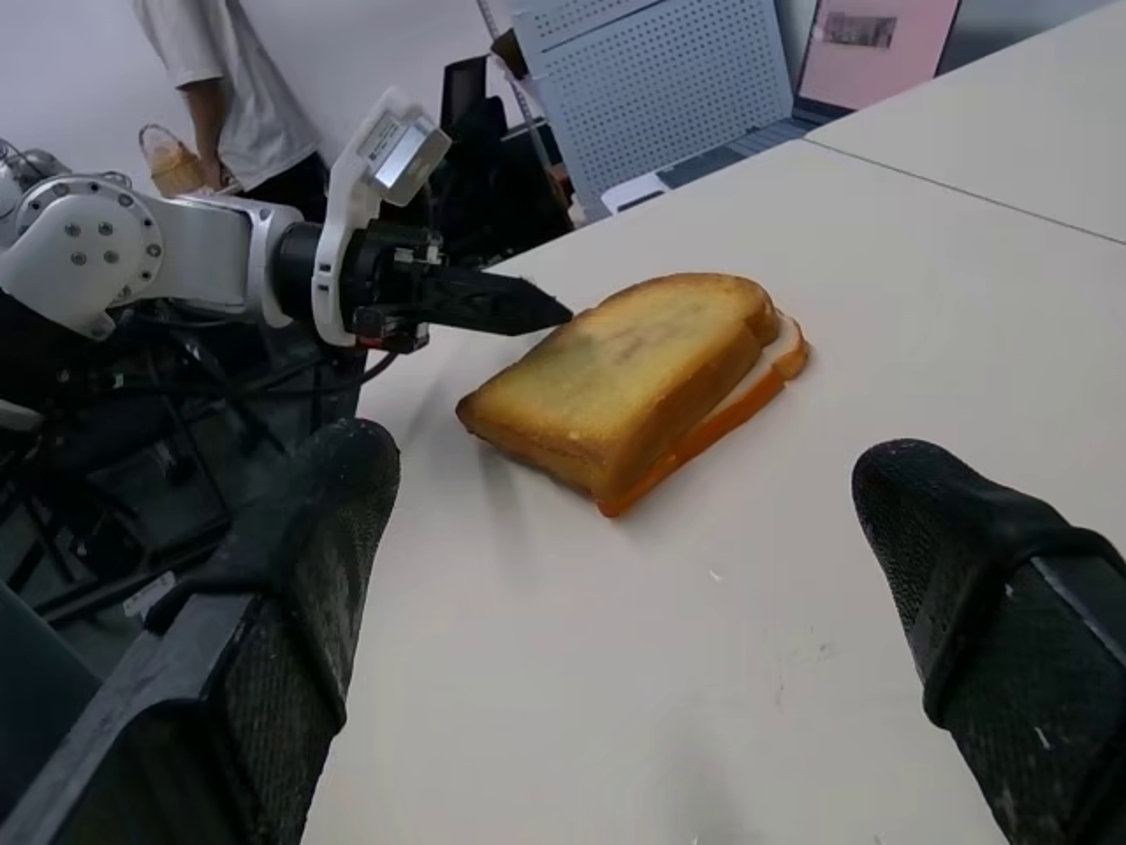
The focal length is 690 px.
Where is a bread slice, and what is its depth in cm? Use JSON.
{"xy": [636, 386], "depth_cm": 31.2}
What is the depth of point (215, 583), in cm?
6.5
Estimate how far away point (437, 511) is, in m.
0.324
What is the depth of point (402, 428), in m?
0.393
